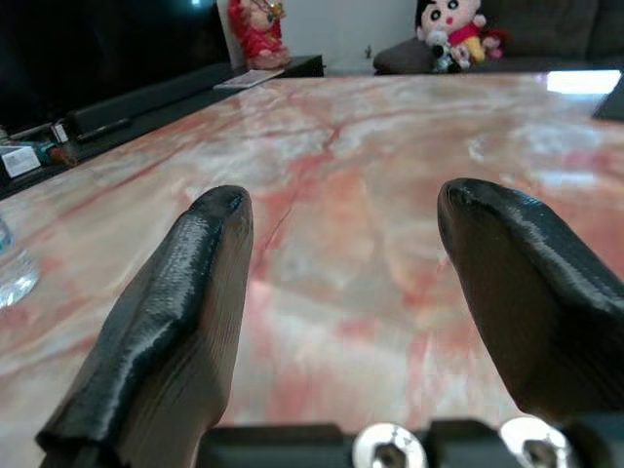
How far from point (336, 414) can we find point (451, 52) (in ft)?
5.908

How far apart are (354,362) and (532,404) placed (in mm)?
149

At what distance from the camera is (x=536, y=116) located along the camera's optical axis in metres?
0.461

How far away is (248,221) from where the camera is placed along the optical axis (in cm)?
9.3

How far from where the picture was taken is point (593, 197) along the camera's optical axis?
0.305 metres

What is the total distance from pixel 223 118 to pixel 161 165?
7.39 inches

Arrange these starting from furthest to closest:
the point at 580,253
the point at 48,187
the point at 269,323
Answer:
the point at 48,187 > the point at 269,323 > the point at 580,253

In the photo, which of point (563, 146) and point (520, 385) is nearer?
point (520, 385)

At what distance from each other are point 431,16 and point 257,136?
5.140ft

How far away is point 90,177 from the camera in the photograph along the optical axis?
528 millimetres

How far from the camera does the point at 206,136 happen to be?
1.959 feet

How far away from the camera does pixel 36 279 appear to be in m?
0.327

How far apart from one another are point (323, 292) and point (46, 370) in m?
0.176

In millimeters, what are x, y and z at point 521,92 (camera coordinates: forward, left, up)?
(545, -294, 189)

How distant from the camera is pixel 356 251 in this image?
0.960 feet

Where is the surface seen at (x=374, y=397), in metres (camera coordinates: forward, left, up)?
(0.191, -0.032, -0.081)

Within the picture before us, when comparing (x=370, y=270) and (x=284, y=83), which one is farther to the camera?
(x=284, y=83)

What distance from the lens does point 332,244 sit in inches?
11.98

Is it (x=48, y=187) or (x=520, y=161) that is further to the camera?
(x=48, y=187)

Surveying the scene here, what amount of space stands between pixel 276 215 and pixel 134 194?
0.198m

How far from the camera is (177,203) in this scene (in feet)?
1.346

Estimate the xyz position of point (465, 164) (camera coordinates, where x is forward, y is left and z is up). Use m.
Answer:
(0.383, -0.152, 0.063)

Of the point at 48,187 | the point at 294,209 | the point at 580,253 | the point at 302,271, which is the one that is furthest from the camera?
the point at 48,187
